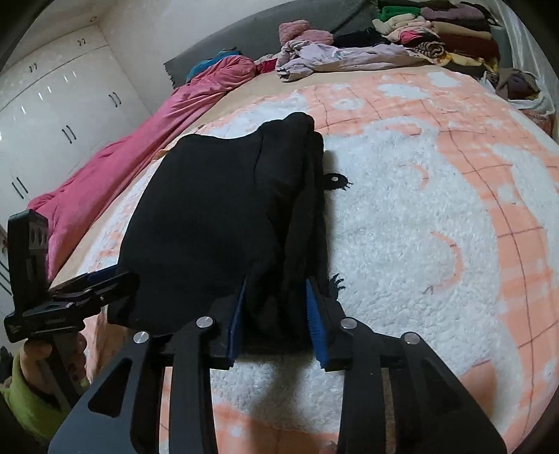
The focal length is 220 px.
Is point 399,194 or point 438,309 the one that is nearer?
point 438,309

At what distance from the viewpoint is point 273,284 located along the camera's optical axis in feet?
0.376

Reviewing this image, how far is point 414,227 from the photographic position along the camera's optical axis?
12.5cm

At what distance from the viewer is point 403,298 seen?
0.100 metres

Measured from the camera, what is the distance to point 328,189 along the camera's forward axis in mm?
191

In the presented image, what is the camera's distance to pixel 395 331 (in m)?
0.091

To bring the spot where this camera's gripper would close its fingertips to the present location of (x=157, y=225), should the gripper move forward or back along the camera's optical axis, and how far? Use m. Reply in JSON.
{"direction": "forward", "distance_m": 0.032}

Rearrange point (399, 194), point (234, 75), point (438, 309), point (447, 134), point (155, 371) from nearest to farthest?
1. point (155, 371)
2. point (438, 309)
3. point (399, 194)
4. point (447, 134)
5. point (234, 75)

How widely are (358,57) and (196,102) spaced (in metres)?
0.775

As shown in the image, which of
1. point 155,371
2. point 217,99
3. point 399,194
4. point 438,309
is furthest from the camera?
point 217,99

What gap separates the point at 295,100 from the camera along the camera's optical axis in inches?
16.50

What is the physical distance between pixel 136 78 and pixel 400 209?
3.221m

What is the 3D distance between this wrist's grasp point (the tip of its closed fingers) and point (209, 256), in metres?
0.051

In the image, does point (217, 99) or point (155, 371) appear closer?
point (155, 371)

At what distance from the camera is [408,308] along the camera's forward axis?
0.095 meters

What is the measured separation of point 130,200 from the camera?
42.0 cm

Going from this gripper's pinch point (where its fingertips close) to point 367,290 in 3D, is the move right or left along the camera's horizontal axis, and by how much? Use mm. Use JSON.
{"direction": "right", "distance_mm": 50}

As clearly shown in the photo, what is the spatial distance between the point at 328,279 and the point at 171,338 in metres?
0.095

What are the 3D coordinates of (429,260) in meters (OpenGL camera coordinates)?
(0.092, -0.018, -0.106)

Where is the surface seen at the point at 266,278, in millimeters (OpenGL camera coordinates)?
(-6, -26, -113)

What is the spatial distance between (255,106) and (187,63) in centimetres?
194.2

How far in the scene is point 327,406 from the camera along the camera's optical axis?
0.082 meters

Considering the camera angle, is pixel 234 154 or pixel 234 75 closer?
pixel 234 154

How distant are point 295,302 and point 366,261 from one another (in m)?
0.052

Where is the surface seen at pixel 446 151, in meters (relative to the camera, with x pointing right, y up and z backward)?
(0.172, 0.080, -0.157)

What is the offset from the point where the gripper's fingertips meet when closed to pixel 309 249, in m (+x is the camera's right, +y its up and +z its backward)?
(0.019, 0.025, -0.003)

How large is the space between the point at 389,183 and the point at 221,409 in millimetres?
214
